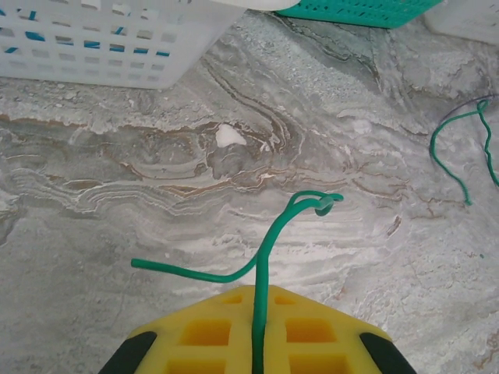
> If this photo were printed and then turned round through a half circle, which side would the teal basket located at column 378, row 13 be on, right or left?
left
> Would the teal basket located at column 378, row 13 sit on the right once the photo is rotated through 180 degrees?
no
